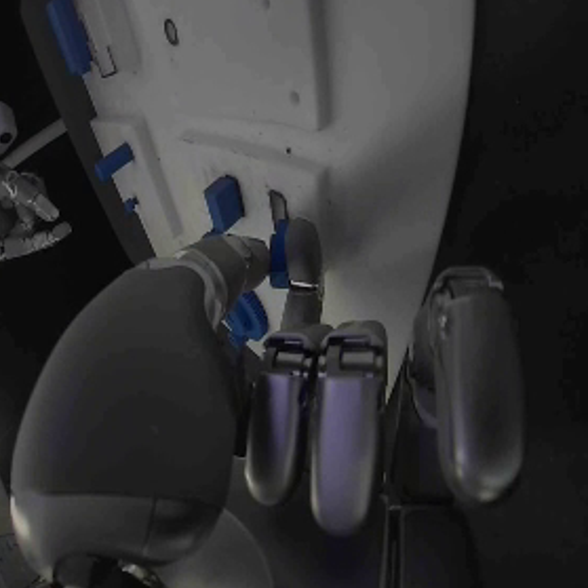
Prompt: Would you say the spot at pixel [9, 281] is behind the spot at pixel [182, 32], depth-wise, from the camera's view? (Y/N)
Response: Y

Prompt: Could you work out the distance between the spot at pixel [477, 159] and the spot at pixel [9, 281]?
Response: About 152.3 cm

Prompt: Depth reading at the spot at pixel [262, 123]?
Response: About 13.3 cm

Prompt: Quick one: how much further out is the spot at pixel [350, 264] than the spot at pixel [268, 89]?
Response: About 4.1 cm

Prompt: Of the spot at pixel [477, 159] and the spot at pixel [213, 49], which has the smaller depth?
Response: The spot at pixel [477, 159]

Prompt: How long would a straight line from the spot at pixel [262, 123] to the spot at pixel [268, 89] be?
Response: About 2.5 cm

